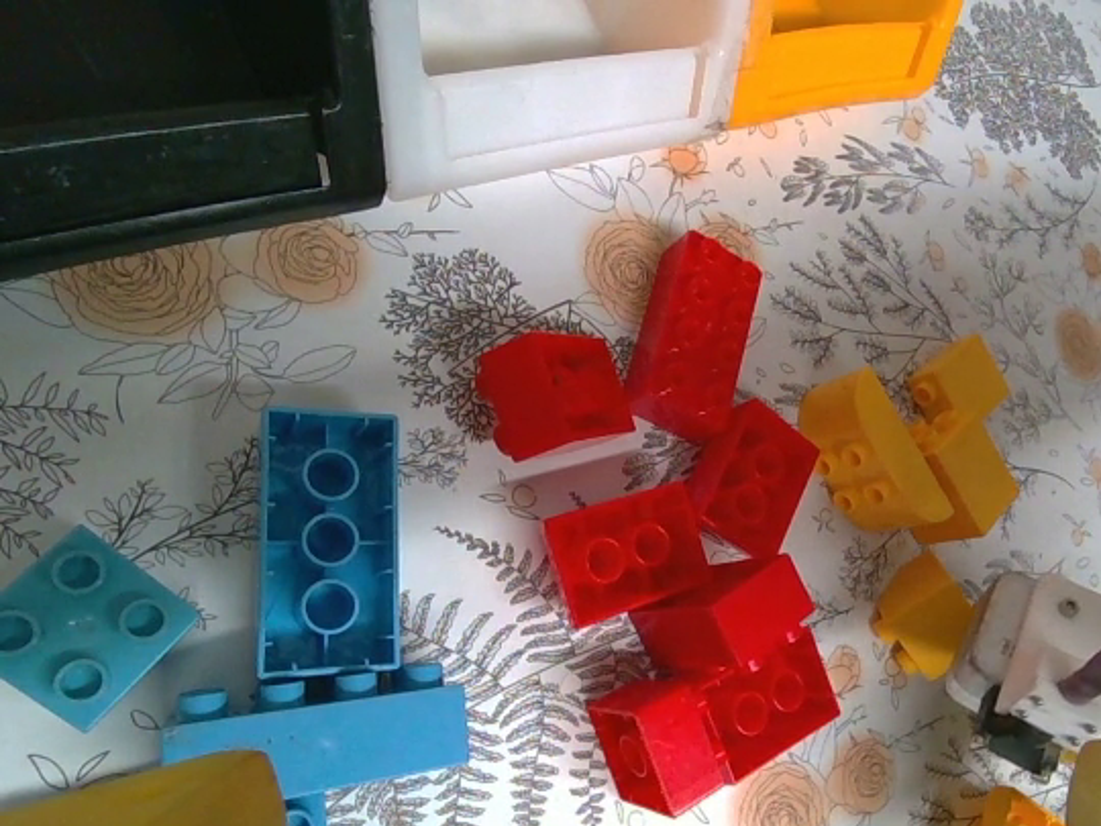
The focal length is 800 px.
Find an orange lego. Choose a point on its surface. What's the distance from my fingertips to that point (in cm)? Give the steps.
Where the fingertips would meet: pixel (674, 781), depth ≈ 9.4 cm
Orange lego: pixel (922, 612), depth ≈ 28.9 cm
Ahead = object depth − fingertip depth = 28.9 − 9.4 = 19.5 cm
Right of the fingertips ≈ 9.4 cm
Down from the fingertips ≈ 1.0 cm
Straight-line distance = √(ahead² + right² + down²) = √(19.5² + 9.4² + 1.0²) = 21.7 cm
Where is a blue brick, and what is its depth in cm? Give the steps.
Pixel: (88, 621)
Opposite edges: (24, 573), (137, 682)
Apparent size = √((137 − 24)² + (682 − 573)²) = 157 px
Physical size ≈ 3.1 cm
Distance = focal length × physical size / apparent size = 800 × 3.1 / 157 = 15.8 cm
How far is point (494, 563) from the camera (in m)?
0.234
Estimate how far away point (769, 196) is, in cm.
31.4
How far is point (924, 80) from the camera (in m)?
0.328
